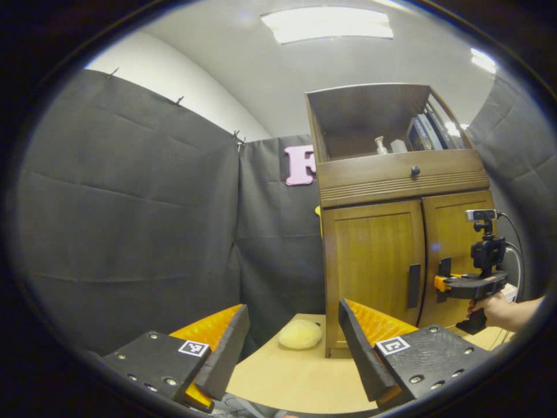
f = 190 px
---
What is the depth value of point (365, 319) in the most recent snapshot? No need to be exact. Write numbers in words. Ninety-two millimetres
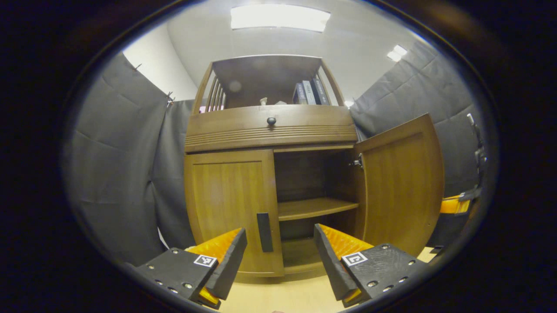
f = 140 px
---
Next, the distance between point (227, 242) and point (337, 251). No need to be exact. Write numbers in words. Ninety-two millimetres
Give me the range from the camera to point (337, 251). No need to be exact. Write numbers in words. Seventy-six millimetres
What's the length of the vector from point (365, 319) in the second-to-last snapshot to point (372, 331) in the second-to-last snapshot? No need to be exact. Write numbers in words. Sixteen millimetres
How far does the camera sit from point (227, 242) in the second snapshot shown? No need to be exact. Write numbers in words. Ninety-eight millimetres
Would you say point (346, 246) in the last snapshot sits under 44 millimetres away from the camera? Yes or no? No
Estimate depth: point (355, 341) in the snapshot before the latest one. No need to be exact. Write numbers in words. Seventy-four millimetres
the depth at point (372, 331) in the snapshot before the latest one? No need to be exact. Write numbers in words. Seventy-six millimetres
